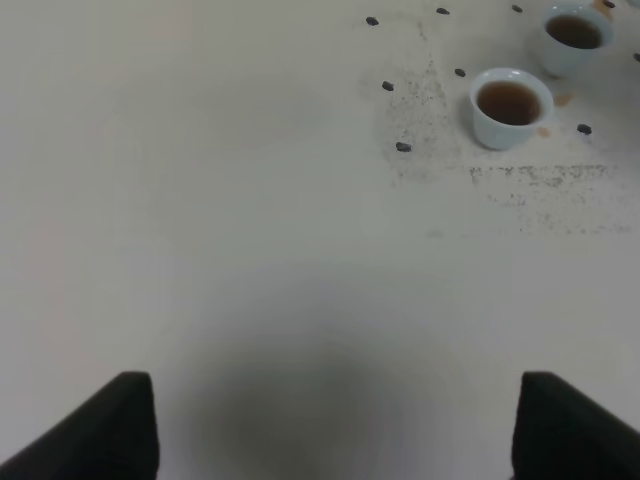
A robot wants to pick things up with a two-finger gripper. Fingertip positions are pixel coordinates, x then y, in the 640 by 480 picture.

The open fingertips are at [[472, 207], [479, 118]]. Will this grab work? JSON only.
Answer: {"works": false, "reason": "finger_hits_object"}

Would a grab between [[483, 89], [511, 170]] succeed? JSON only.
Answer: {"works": true}

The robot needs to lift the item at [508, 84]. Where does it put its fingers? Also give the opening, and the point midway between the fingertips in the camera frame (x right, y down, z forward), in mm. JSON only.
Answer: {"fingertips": [[446, 108], [553, 146]], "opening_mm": 78, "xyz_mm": [122, -82, 429]}

